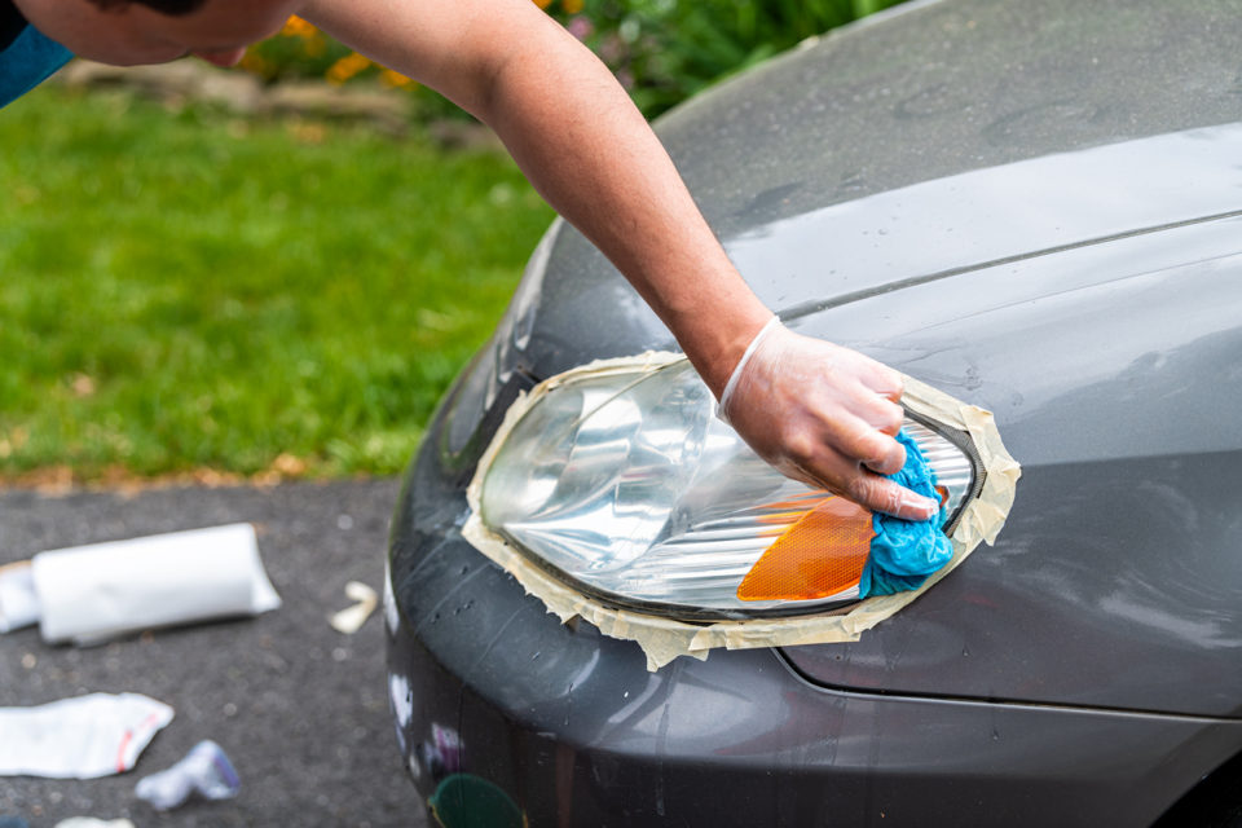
Tell me the distance from the viewpoint to the blue microfiber cloth @ (x=906, y=536).
[A] 113.6cm [B] 75.4cm [C] 50.0cm [D] 171.4cm
Answer: A
Tell me the distance from the viewpoint to the headlight lens @ (x=682, y=500).
[A] 37.0cm [B] 123.5cm [C] 67.6cm
Answer: B
Tell me the distance from the viewpoint to the clear latex glove.
[A] 215.6cm [B] 113.6cm
Answer: B
Tell me the distance from the viewpoint to pixel (x=613, y=488).
[A] 201.5cm [B] 127.5cm [C] 318.3cm [D] 80.7cm
Answer: B
Tell me the distance from the viewpoint to pixel (x=1220, y=228).
[A] 116.4cm [B] 68.3cm
Answer: A
Tell me the distance from the viewpoint to pixel (x=960, y=652).
[A] 30.4cm [B] 113.6cm [C] 73.2cm [D] 47.2cm
Answer: B
How long would a straight line from the headlight lens @ (x=682, y=500) to the blue microfiber cloth @ (x=906, y=536) be?
[A] 16.3cm [B] 23.9cm [C] 11.2cm
Answer: A
In this image, is pixel (x=1189, y=679) over 72cm away from the camera?
[A] Yes [B] No
Answer: A
